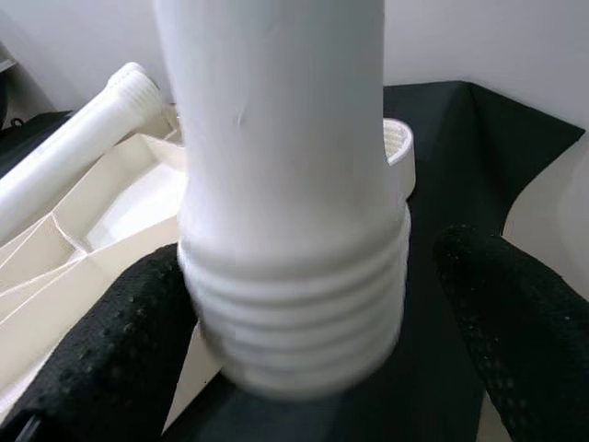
Query: Out of the point at <496, 145> and the leg located at <294, 294>, which is closer in?
Result: the leg located at <294, 294>
Query: Out of the point at <263, 39> and the point at <380, 279>, which is closer in?
Result: the point at <263, 39>
Query: Out of the point at <523, 267> and the point at <145, 215>, which is closer in?
Result: the point at <523, 267>
Query: The point at <201, 221> — depth (metres)?
Result: 0.071 metres
Query: What's the distance from my viewpoint to the point at <181, 52> (metres)?
Result: 0.062 metres
Query: Using depth, how far is the point at <380, 279> from the leg located at <294, 294> (metres)?
Result: 0.020 metres
